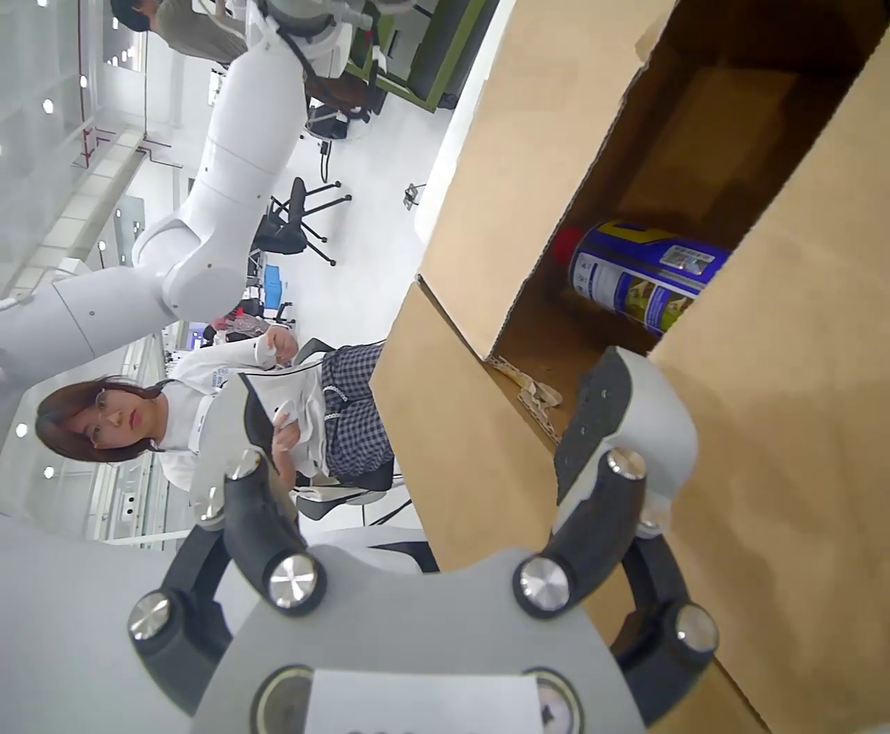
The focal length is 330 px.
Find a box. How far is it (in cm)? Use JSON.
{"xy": [471, 451], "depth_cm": 20.1}
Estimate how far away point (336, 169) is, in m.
3.04
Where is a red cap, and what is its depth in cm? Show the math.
Location: (564, 246)
Edge pixels: (556, 260), (573, 226)
Size in pixels = √((573 − 556)² + (260 − 226)²) = 38 px
Actual size ≈ 3.0 cm
Depth = focal length × actual size / size in pixels = 330 × 3.0 / 38 = 26.1 cm
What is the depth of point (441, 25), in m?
1.31
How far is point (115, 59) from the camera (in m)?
3.82
